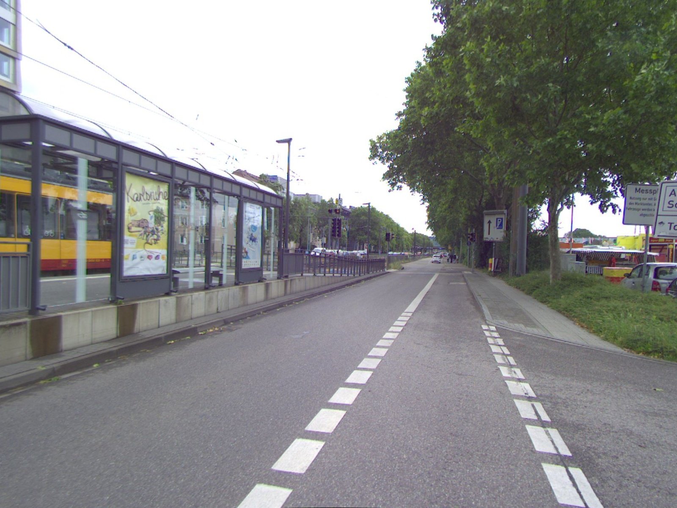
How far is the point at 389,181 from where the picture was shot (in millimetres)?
32593

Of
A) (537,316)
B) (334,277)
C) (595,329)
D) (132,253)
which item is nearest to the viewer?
(132,253)

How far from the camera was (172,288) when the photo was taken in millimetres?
8227

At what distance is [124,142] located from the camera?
272 inches

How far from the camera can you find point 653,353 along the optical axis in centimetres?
702

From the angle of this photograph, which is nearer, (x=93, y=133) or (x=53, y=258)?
(x=93, y=133)

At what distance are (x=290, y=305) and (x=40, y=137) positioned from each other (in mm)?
7008

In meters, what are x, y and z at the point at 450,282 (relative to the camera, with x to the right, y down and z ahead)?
(5.24, 1.32, 19.57)

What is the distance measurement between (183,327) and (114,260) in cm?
170

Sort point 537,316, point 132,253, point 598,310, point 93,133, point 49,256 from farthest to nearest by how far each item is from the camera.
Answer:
point 49,256 → point 537,316 → point 598,310 → point 132,253 → point 93,133

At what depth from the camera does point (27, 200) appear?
5.47 metres

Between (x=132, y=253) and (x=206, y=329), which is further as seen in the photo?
(x=206, y=329)

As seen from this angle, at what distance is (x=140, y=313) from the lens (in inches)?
287

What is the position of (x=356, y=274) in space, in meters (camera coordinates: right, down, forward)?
(1.00, 1.12, 23.09)

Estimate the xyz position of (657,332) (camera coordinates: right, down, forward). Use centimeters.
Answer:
(553, 132, 726)

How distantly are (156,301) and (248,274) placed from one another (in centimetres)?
388

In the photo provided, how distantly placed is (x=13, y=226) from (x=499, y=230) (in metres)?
25.7

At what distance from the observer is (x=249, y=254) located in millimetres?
11551

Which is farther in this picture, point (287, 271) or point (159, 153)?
point (287, 271)

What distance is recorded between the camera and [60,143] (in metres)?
5.85

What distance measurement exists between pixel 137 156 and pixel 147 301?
8.12ft

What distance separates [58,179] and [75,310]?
1092 cm

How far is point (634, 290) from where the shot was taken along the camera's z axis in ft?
33.6
